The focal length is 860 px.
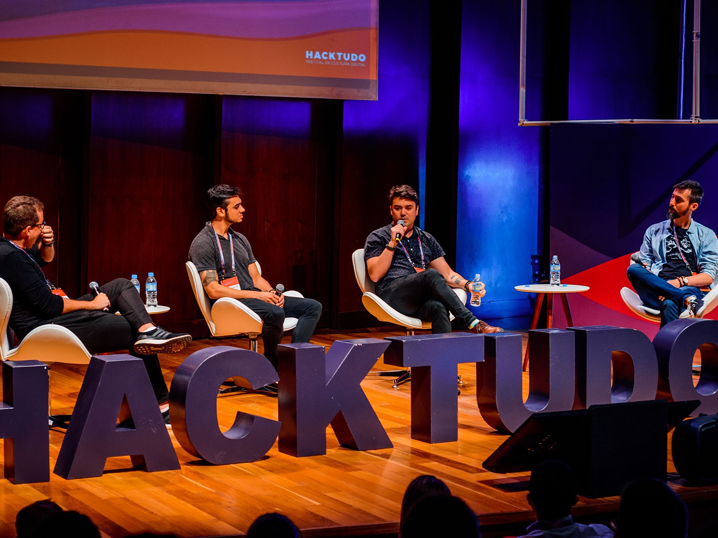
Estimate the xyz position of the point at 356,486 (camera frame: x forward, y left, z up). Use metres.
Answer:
(3.51, 0.01, -0.89)

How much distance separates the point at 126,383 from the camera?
354 centimetres

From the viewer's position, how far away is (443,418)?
4.24 m

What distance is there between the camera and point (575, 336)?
4.37 m

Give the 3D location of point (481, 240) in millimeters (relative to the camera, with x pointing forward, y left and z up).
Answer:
(8188, -1168, 271)

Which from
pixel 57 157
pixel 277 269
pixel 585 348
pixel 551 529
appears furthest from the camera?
pixel 277 269

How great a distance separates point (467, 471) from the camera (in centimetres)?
373

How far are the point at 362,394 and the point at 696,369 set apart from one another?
126 inches

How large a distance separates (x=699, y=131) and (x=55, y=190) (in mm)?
5281

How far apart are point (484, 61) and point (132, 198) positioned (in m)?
3.51

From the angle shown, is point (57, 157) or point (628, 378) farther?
point (57, 157)

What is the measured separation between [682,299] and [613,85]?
3.07m

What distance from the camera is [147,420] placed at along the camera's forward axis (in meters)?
3.60

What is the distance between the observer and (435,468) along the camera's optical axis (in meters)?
3.77

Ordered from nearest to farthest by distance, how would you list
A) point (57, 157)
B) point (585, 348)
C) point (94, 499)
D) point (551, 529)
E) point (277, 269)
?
point (551, 529) → point (94, 499) → point (585, 348) → point (57, 157) → point (277, 269)

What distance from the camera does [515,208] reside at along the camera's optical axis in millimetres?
8406

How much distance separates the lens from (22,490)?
11.0 feet

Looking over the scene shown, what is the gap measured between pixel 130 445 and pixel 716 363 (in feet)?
10.2

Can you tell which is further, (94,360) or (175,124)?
(175,124)

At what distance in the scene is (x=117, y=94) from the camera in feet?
22.1

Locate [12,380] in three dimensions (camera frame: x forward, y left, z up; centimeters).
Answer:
(338, 138, -44)

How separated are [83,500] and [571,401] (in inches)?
95.1

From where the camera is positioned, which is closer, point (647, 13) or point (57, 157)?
point (57, 157)
